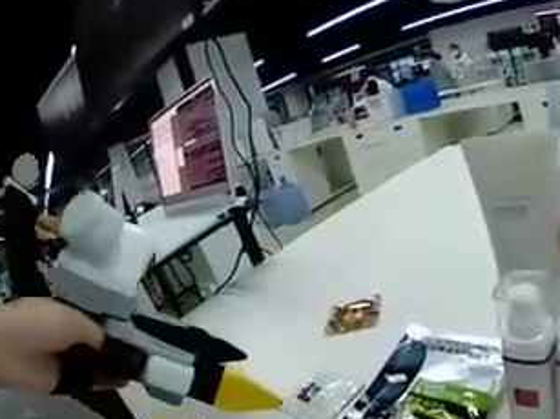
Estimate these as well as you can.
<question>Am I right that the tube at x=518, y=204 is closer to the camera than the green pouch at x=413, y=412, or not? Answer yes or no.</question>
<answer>yes</answer>
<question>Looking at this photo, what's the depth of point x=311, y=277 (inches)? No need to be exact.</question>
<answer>23</answer>
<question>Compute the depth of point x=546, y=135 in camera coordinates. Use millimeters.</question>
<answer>166</answer>
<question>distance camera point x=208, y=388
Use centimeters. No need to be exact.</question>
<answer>23</answer>
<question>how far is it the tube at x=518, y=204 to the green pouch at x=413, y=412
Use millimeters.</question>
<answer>173</answer>
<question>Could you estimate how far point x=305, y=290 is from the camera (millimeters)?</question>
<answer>551</answer>
